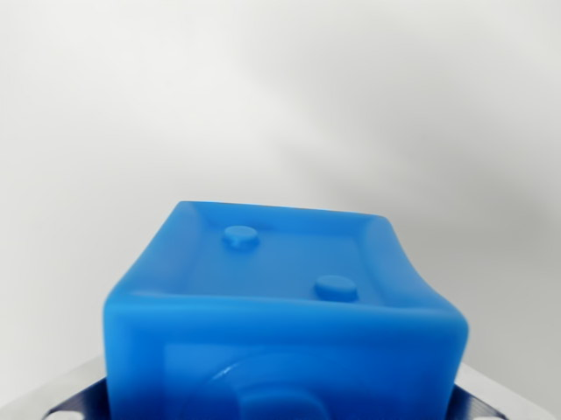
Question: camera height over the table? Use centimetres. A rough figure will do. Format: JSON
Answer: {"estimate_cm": 23}

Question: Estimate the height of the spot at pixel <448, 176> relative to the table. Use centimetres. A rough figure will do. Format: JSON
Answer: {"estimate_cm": 0}

